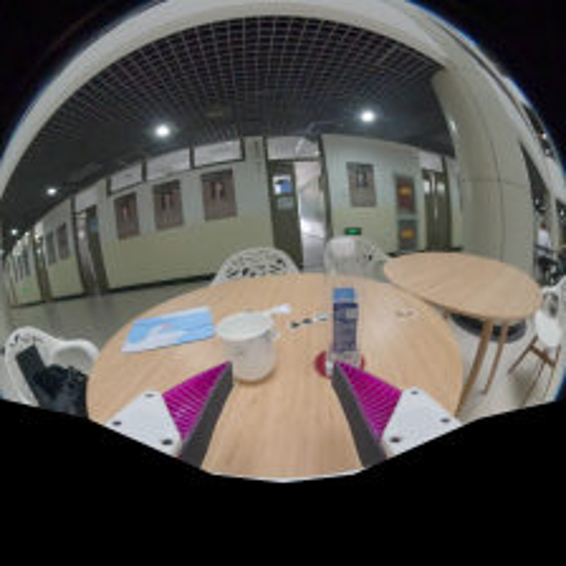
which farther the point at (279, 418) vs the point at (448, 152) = the point at (448, 152)
est. distance the point at (157, 294) to the point at (448, 152) = 7.18 meters
distant one of the point at (195, 195), the point at (248, 334) = the point at (195, 195)
depth reading for the point at (157, 294) = 3.60 meters
range the point at (276, 145) to the point at (195, 195) = 1.83 meters
measured depth of the point at (276, 145) = 3.71 meters
